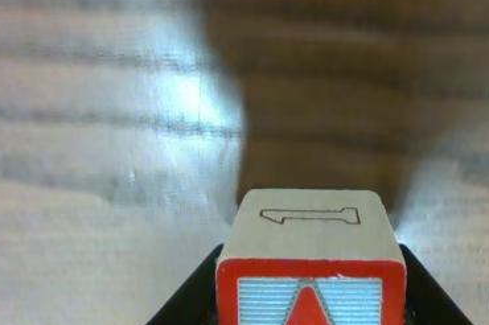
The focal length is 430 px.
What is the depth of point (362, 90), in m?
0.081
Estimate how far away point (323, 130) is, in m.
0.086
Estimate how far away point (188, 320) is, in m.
0.062
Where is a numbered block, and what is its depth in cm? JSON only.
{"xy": [311, 271], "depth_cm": 6.8}
